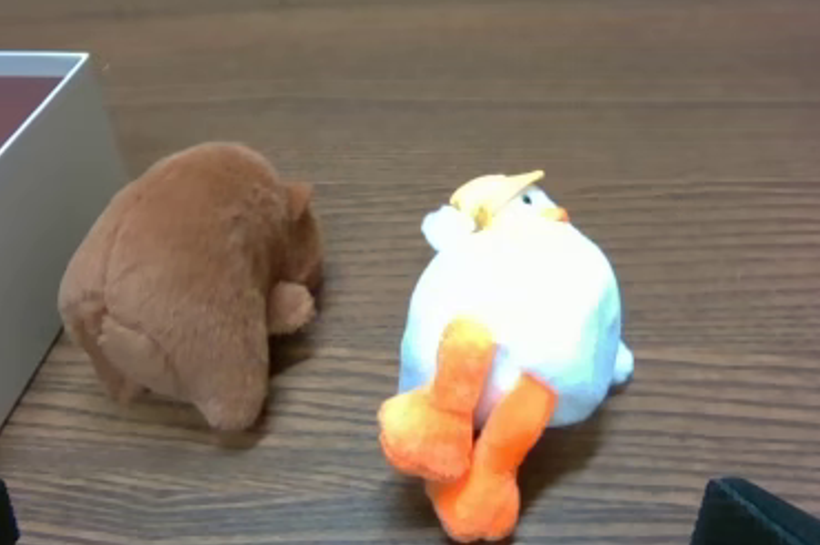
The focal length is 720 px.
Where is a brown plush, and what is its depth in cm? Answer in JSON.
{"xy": [196, 264], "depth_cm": 25.3}
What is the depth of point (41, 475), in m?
0.276
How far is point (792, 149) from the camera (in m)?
0.405
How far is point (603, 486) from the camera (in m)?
0.258
